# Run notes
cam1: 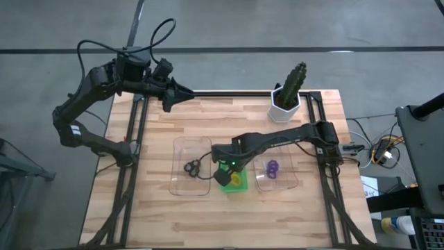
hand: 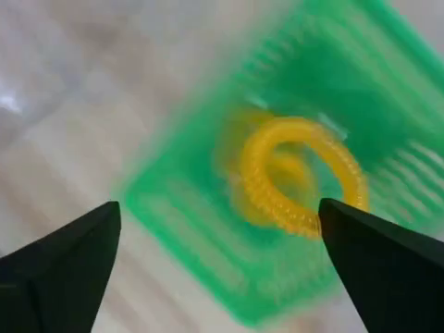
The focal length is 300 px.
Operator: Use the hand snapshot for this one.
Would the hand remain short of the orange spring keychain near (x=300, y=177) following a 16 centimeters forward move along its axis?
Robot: No.
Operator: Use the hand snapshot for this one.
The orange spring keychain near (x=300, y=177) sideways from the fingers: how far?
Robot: 5 centimeters to the right.
